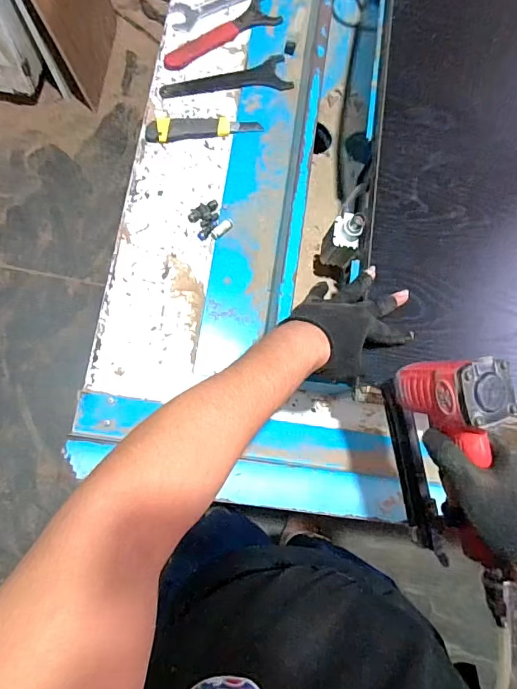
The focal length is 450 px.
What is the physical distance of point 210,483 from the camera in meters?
0.334

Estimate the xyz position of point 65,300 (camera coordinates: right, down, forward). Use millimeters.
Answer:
(-621, -142, 1438)

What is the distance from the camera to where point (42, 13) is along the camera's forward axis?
1.181 m

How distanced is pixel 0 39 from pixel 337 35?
0.952m

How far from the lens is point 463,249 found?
24.61 inches

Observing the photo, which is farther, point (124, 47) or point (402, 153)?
point (124, 47)

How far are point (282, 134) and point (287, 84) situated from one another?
0.102 metres

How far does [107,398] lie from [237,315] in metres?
0.245

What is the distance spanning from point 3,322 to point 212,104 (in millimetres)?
1014

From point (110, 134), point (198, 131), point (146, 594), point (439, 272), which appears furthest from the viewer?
point (110, 134)

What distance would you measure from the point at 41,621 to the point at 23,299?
4.631 ft

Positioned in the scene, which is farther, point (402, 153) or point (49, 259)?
point (49, 259)

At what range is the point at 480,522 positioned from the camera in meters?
0.383

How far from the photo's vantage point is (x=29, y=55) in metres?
1.348

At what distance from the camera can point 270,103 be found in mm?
812

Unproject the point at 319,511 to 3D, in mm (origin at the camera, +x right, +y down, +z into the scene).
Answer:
(90, 247, 667)

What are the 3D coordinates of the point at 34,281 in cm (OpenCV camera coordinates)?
(-72.3, -20.2, 143.9)

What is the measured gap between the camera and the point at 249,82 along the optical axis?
81.6 cm

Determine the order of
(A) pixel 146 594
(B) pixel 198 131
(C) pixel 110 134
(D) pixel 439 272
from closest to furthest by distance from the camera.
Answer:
(A) pixel 146 594 < (D) pixel 439 272 < (B) pixel 198 131 < (C) pixel 110 134

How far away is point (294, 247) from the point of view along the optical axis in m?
0.643

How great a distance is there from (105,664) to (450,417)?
1.064 ft

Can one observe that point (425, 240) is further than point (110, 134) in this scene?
No

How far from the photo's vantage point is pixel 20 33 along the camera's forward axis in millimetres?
1269
